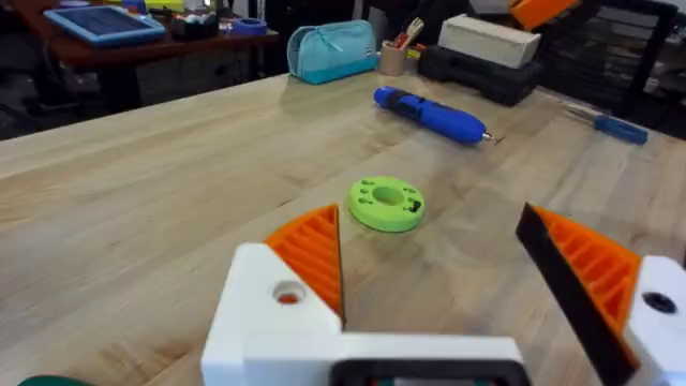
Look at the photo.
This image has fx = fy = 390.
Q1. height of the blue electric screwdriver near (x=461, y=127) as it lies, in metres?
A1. 0.036 meters

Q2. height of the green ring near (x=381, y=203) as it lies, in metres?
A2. 0.021 meters

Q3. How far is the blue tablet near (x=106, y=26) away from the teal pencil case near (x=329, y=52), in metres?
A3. 0.703 meters

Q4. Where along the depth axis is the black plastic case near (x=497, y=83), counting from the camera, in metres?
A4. 0.810 meters

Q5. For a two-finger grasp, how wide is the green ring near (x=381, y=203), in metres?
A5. 0.089 meters

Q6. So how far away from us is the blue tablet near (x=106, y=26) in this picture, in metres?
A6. 1.068 meters

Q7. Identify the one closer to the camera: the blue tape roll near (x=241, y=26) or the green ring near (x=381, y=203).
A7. The green ring

